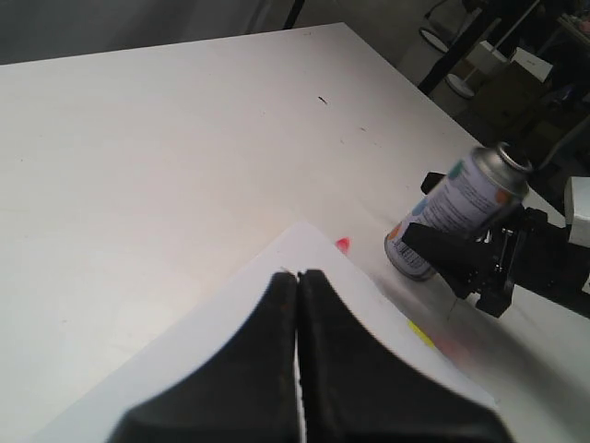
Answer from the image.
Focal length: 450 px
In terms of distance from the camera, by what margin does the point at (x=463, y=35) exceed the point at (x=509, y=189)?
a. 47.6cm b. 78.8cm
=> b.
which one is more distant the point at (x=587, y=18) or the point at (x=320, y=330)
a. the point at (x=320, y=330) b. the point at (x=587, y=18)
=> b.
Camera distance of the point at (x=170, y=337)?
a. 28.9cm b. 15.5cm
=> a.
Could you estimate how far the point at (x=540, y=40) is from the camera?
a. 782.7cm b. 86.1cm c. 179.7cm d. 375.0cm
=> d.
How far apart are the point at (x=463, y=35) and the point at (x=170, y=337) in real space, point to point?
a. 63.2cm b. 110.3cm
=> b.
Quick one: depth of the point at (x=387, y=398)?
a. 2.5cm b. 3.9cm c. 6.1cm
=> c.
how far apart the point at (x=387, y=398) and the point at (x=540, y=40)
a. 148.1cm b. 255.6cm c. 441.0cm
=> c.
